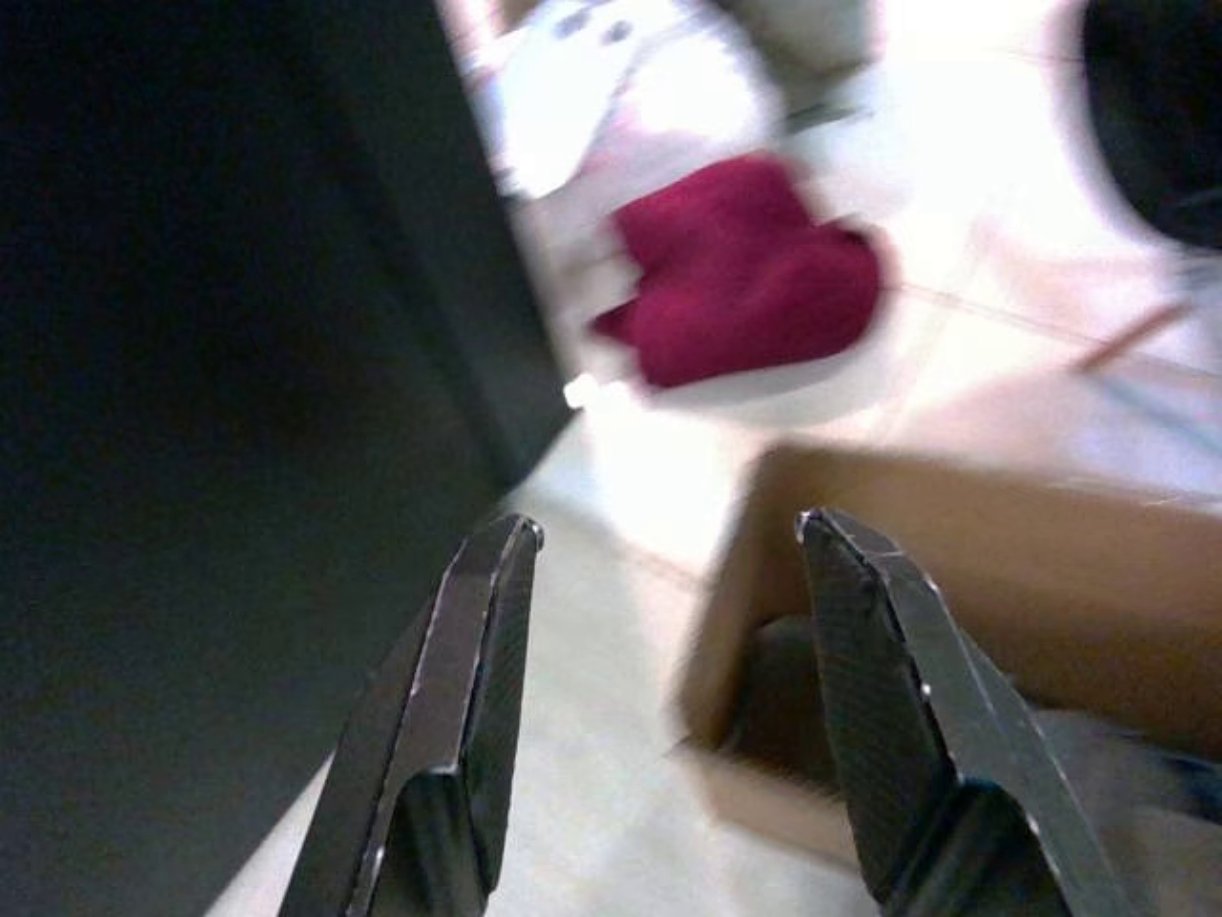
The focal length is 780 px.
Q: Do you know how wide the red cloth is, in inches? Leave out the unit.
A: 12.1
